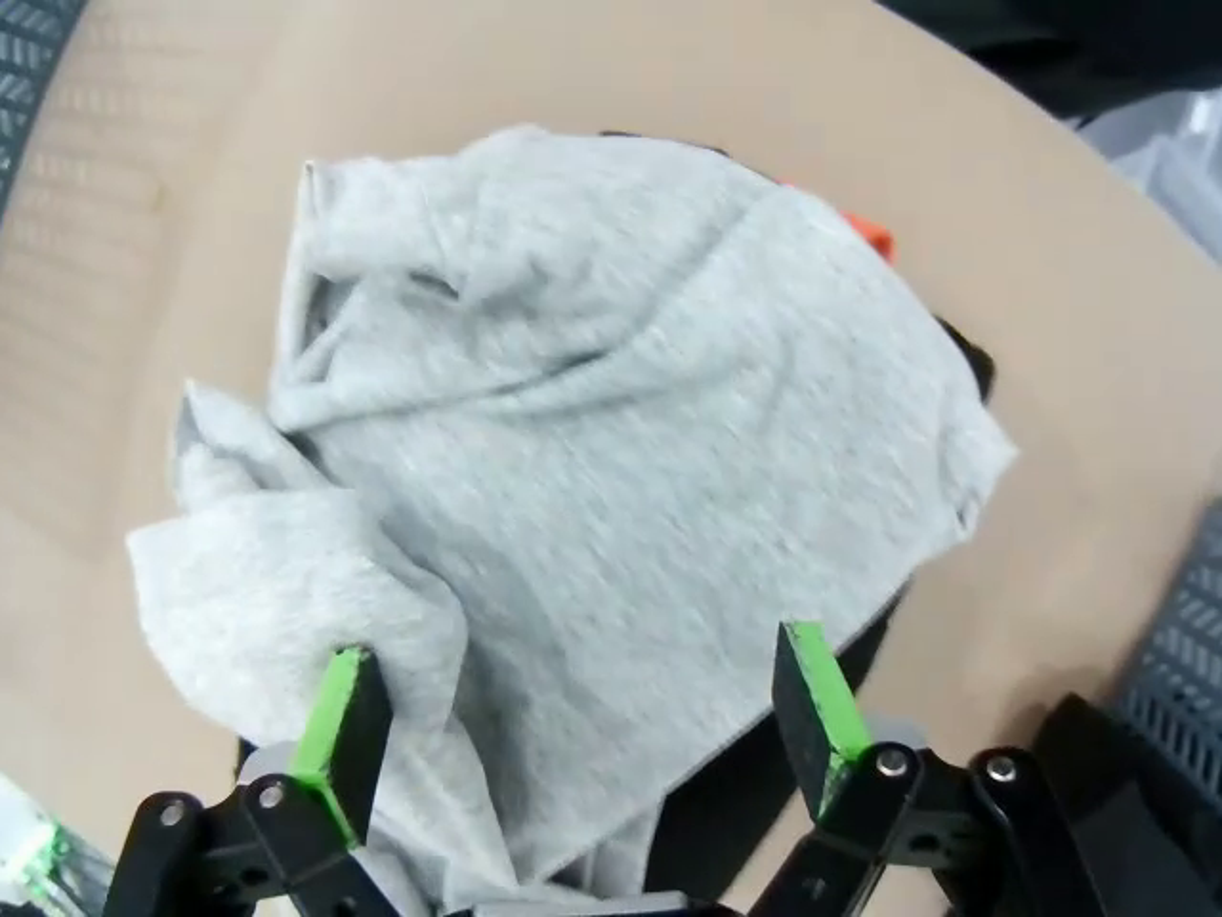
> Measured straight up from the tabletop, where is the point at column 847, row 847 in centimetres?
Its height is 18.8 centimeters.
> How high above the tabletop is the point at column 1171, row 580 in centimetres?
It's 0.0 centimeters up.
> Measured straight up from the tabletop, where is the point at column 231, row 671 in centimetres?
Its height is 12.9 centimeters.
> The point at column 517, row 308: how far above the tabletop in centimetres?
Its height is 11.5 centimeters.
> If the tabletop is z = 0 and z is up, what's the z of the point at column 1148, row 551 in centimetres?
It's 0.0 centimeters up.
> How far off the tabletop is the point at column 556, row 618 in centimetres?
It's 10.9 centimeters up.
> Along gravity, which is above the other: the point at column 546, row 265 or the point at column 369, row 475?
The point at column 546, row 265 is higher.
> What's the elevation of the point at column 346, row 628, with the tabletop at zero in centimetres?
It's 13.6 centimeters up.
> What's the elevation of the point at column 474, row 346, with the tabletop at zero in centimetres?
Its height is 10.8 centimeters.
